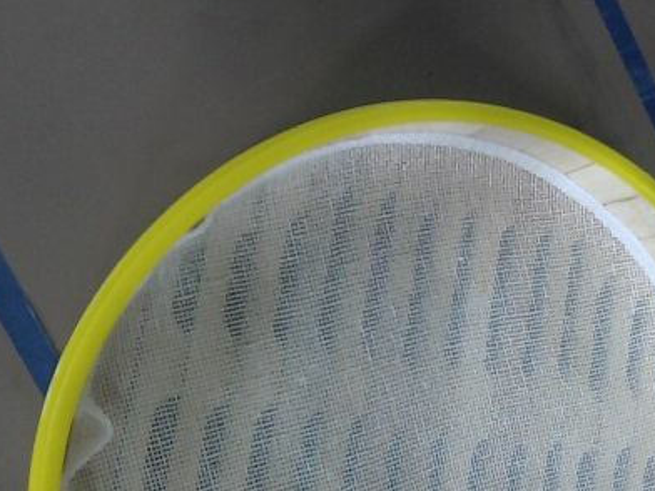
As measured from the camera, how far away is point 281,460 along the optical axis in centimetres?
24.6

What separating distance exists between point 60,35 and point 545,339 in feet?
0.618

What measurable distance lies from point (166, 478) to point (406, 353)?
85mm

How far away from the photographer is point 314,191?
0.823 ft

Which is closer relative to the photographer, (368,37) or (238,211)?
(238,211)

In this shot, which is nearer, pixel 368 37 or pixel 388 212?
pixel 388 212

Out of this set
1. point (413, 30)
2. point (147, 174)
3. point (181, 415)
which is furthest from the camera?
point (413, 30)

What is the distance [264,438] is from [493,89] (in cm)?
15.1

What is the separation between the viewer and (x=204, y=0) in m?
0.270

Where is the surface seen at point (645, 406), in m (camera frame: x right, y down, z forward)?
(0.114, 0.058, 0.265)

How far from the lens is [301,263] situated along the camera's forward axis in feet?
0.825

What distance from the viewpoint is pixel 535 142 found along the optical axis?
235 millimetres

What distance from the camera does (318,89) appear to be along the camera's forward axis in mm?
275

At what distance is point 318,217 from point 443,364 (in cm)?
6.5

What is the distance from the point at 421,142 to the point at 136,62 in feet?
0.316

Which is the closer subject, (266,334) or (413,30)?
(266,334)

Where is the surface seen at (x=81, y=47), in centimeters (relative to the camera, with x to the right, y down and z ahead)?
(-7.8, -6.3, 26.1)

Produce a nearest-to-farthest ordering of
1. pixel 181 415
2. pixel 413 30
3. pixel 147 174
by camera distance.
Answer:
pixel 181 415 < pixel 147 174 < pixel 413 30

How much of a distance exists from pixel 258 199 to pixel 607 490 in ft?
0.521

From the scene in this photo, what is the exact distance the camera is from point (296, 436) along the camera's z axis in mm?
247

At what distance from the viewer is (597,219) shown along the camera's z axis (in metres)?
0.263

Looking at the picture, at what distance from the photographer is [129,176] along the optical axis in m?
0.259

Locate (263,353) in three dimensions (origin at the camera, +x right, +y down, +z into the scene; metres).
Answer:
(-0.020, 0.034, 0.248)
